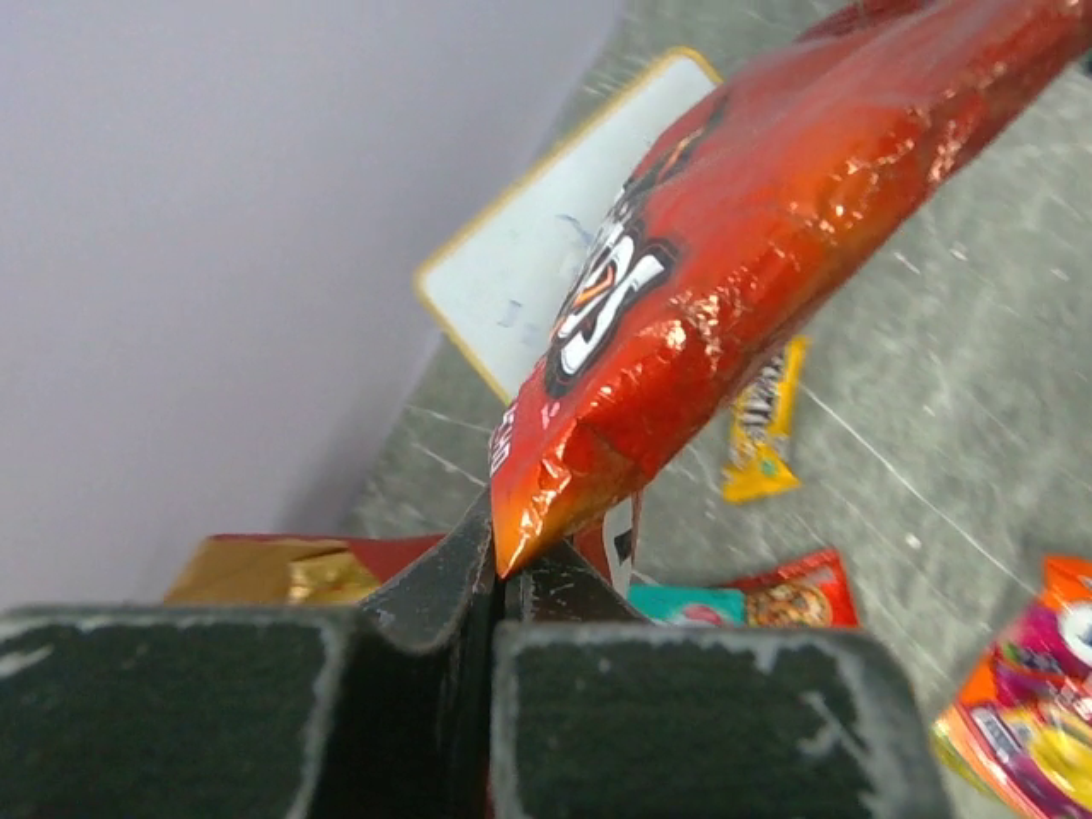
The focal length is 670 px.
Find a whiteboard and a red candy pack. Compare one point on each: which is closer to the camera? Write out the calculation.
Whiteboard: at (495, 285), depth ≈ 56.4 cm
Red candy pack: at (806, 592), depth ≈ 47.0 cm
Compare the depths: 47.0 < 56.4
Closer: red candy pack
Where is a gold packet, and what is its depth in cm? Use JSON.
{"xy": [328, 579], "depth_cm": 51.0}
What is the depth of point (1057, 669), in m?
0.390
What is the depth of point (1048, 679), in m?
0.392
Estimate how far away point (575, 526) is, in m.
0.096
